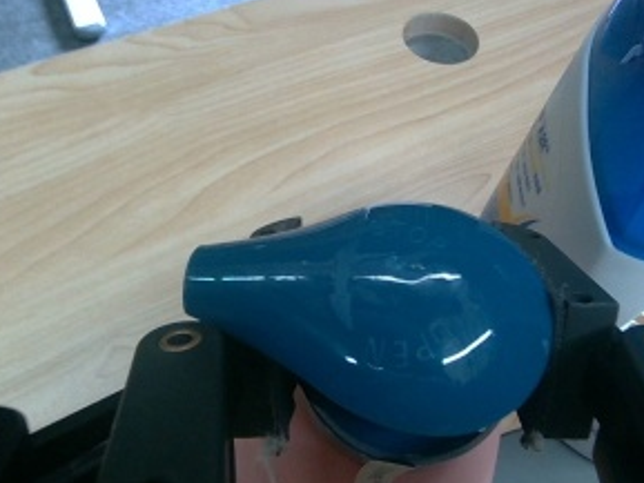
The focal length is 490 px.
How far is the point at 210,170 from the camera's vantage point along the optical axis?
0.256 meters

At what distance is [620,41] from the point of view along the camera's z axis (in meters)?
0.082

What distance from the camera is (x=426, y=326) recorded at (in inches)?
2.75

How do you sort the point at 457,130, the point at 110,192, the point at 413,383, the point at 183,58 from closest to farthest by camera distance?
the point at 413,383
the point at 110,192
the point at 457,130
the point at 183,58

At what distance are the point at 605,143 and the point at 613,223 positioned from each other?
14 millimetres

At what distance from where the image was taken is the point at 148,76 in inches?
11.31

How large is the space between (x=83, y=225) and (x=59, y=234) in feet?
0.037

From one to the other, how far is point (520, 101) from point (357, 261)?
255 mm

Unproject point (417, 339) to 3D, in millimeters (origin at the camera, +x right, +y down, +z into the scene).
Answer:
(14, 14, 70)

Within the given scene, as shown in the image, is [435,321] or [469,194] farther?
[469,194]

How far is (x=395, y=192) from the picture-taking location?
251mm

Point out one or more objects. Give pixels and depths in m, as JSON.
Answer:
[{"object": "teal flip cap", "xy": [379, 317], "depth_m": 0.071}]

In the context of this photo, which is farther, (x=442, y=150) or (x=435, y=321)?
(x=442, y=150)

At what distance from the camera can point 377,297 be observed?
7.2 cm

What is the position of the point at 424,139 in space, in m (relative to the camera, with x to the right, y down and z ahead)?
(0.058, -0.057, 0.269)

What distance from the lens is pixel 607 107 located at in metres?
0.083

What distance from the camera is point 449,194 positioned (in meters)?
0.251
